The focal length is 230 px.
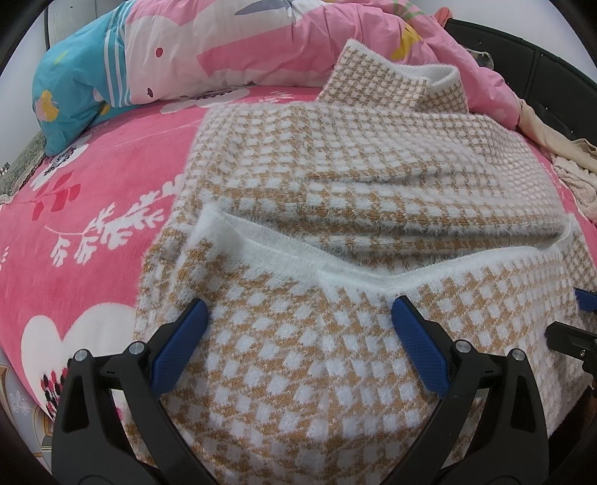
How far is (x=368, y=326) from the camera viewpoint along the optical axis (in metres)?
0.094

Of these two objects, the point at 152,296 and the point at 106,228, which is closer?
the point at 152,296

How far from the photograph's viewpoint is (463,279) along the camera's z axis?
0.096m

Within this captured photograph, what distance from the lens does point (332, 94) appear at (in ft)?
0.816

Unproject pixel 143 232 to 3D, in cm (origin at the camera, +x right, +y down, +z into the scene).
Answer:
(-12.2, -0.3, 14.8)

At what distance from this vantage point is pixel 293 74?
343 mm

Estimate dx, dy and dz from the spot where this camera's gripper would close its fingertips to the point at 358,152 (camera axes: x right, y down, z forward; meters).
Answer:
(0.043, -0.096, 0.023)

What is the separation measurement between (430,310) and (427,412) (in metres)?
0.050

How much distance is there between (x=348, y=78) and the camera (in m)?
0.235

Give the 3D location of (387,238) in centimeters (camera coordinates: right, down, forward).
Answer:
(4.8, 0.1, 11.9)

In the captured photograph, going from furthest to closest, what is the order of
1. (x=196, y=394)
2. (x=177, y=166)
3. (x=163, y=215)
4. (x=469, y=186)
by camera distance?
(x=177, y=166) > (x=163, y=215) > (x=469, y=186) > (x=196, y=394)

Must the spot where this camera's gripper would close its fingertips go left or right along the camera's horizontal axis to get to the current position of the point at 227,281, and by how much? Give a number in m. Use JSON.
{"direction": "left", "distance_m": 0.035}

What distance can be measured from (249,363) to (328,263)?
0.061 metres

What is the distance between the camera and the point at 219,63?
0.306 m

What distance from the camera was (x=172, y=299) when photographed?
3.71 inches

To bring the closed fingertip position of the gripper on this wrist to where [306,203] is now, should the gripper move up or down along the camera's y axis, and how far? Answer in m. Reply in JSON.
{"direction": "up", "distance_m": 0.053}

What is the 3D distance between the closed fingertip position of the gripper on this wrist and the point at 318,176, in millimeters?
72

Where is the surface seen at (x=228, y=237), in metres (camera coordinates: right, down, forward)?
(-0.035, 0.000, 0.110)

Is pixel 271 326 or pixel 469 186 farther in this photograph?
pixel 469 186

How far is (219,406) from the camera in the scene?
2.88 inches

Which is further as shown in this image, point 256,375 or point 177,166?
point 177,166

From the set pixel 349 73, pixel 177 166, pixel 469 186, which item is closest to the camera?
pixel 469 186

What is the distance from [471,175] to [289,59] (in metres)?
0.346

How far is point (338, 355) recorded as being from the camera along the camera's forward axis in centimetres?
8.7

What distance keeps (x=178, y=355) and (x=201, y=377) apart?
1.9cm

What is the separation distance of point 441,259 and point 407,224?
0.108 feet

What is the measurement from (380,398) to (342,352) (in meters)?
0.028
